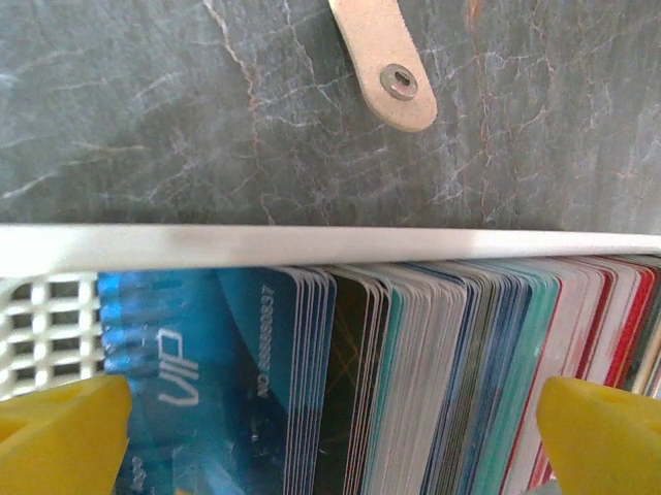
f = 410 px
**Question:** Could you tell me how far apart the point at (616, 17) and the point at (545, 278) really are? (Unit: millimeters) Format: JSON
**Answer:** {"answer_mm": 136}

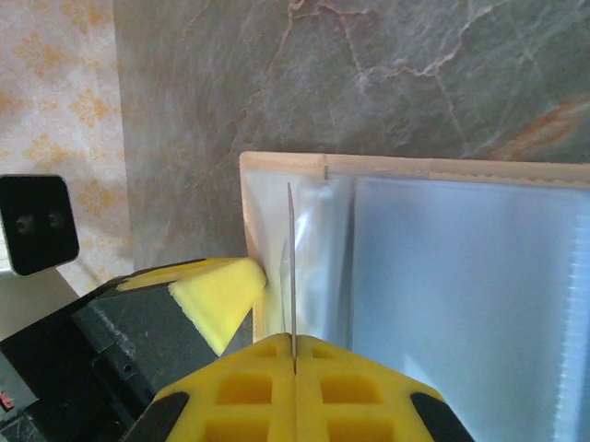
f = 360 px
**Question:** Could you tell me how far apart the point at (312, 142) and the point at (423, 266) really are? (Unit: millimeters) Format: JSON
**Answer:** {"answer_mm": 66}

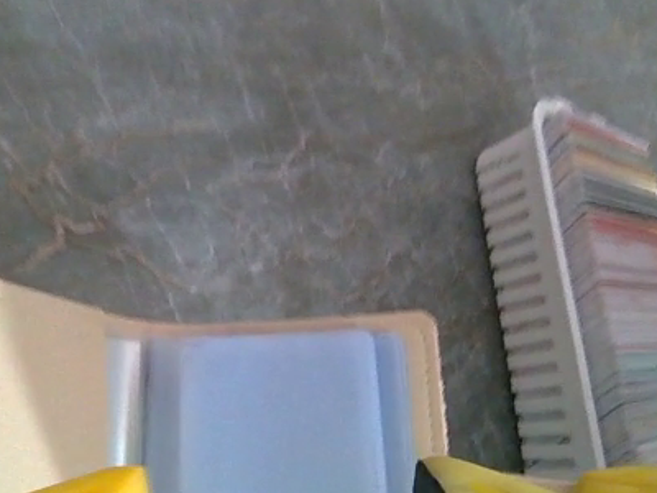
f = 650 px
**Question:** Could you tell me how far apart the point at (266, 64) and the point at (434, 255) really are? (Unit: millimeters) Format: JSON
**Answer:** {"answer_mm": 109}

